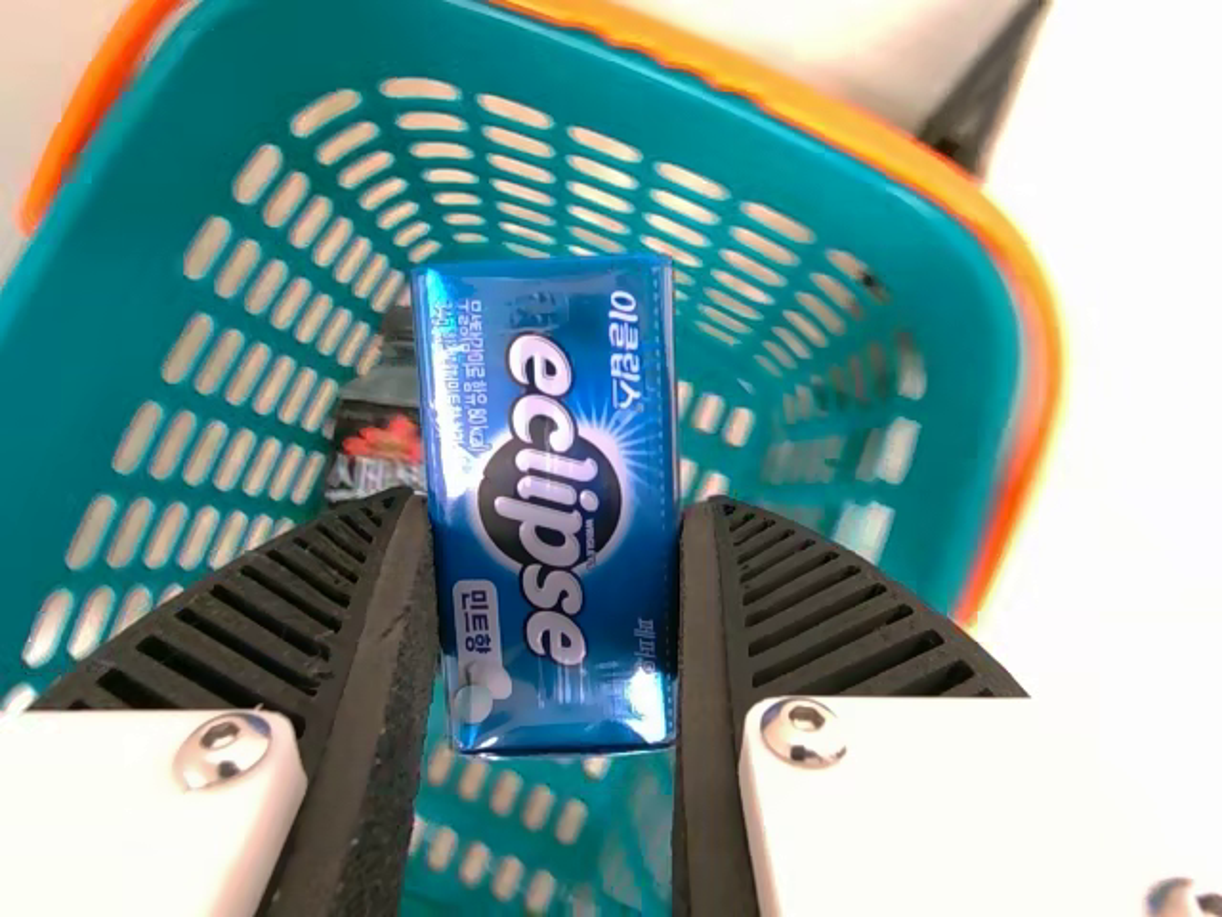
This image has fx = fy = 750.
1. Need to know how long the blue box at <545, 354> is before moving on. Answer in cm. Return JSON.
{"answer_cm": 7.4}
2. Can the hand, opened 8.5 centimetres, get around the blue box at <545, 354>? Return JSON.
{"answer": true}
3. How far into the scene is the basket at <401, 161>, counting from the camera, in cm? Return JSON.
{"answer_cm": 27.8}
